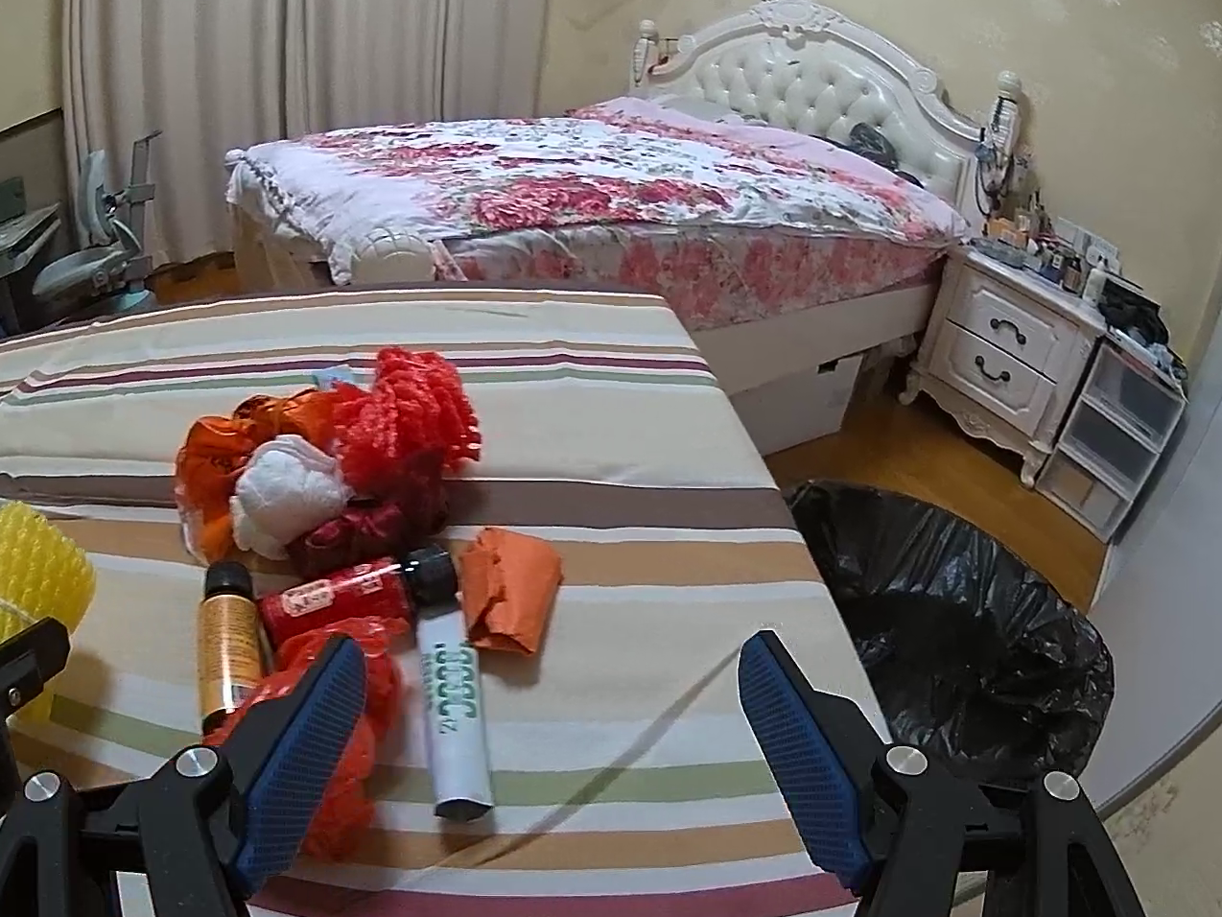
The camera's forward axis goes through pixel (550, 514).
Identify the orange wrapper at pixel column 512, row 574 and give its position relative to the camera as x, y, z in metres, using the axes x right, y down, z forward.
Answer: (-0.014, 0.029, 0.201)
